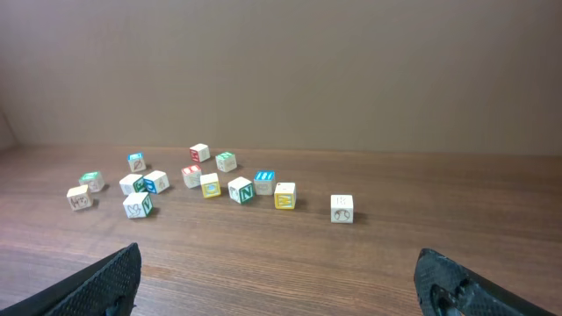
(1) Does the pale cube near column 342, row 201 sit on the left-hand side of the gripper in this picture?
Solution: No.
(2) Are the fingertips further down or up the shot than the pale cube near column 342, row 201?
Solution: Down.
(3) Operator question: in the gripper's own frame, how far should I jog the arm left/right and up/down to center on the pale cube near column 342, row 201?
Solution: Right by 3.5 in, down by 5.9 in.
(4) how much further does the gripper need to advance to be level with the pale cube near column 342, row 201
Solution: Roughly 10.4 in.
